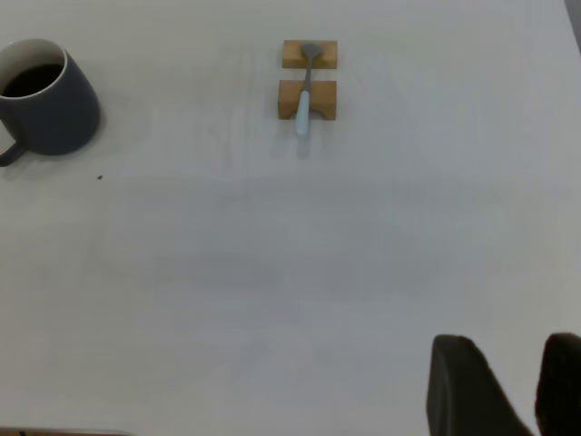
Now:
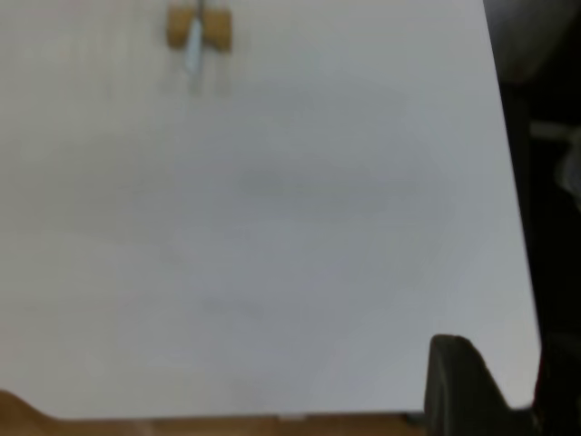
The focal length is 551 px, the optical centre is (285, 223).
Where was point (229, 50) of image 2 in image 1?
[334, 118]
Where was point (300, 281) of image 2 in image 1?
[409, 335]
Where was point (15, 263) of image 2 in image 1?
[141, 312]
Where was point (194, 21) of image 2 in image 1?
[303, 92]
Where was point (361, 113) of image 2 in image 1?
[466, 171]
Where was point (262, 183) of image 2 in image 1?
[368, 239]
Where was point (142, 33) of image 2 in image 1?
[255, 107]
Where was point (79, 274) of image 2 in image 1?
[196, 323]
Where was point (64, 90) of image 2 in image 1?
[187, 159]
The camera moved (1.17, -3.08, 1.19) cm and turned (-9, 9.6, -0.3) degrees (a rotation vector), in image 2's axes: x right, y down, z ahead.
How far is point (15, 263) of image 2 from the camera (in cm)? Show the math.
Match in image 1: (141, 312)
Lens distortion: small
With the camera's turn undone = (141, 312) rotated by (9, -9.6, 0.3) degrees = (39, 226)
Shift in y = 226 - 263 = -37 px
Pixels from centre = 226 - 223 = 3 px
Depth = (focal length * move down - pixels from centre * move ahead) / shift = (551 * (-3.08) - 3 * 1.19) / (-37) = (-1697.08 - 3.57) / (-37) = -1700.65 / (-37) = 46.0 cm
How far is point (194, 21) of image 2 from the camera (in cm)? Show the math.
Match in image 1: (303, 92)
Lens distortion: small
With the camera's turn undone = (303, 92) rotated by (9, -9.6, 0.3) degrees = (210, -6)
Shift in y = -6 - 21 = -27 px
Pixels from centre = -6 - 223 = -229 px
Depth = (focal length * move down - pixels from centre * move ahead) / shift = (551 * (-3.08) - (-229) * 1.19) / (-27) = (-1697.08 - (-272.51)) / (-27) = -1424.57 / (-27) = 52.8 cm
